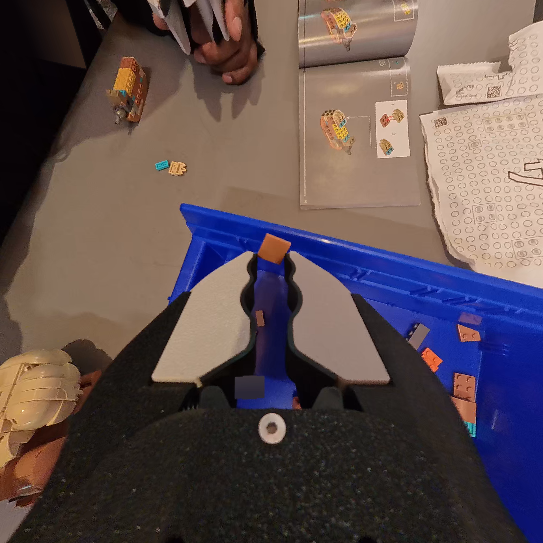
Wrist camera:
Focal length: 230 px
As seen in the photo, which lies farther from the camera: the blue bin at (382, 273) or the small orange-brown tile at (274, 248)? As for the blue bin at (382, 273) and the small orange-brown tile at (274, 248), the farther away is the blue bin.
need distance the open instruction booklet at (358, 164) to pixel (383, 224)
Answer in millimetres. The distance of the open instruction booklet at (358, 164) from pixel (383, 224) is about 75 millimetres.
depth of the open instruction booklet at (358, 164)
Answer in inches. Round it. The open instruction booklet at (358, 164) appears at a camera distance of 10 inches.
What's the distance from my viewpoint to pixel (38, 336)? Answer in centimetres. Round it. The estimated depth of pixel (38, 336) from the camera is 26 centimetres.
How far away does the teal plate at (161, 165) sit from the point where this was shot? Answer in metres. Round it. The teal plate at (161, 165) has a depth from the camera of 0.28 metres.
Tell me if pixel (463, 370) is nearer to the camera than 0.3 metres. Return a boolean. true
